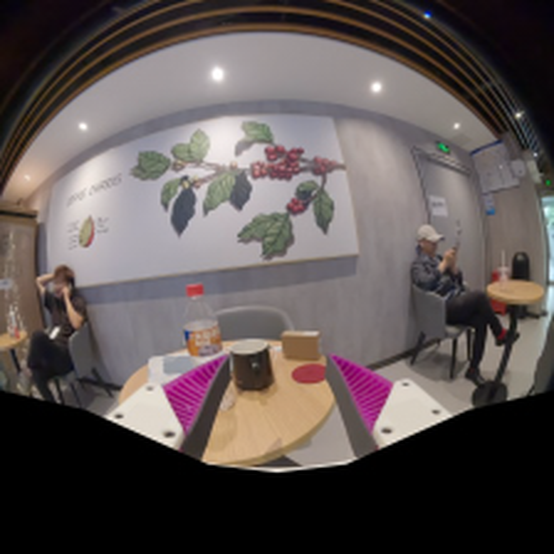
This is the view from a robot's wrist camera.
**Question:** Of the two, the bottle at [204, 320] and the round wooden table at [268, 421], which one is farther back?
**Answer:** bottle

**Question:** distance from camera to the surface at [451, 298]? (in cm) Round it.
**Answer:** 117

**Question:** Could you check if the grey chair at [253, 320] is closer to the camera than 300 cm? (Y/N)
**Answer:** Y.

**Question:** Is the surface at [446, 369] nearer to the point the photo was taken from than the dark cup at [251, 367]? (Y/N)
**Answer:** N.

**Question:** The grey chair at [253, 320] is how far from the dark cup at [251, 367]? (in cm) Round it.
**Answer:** 91

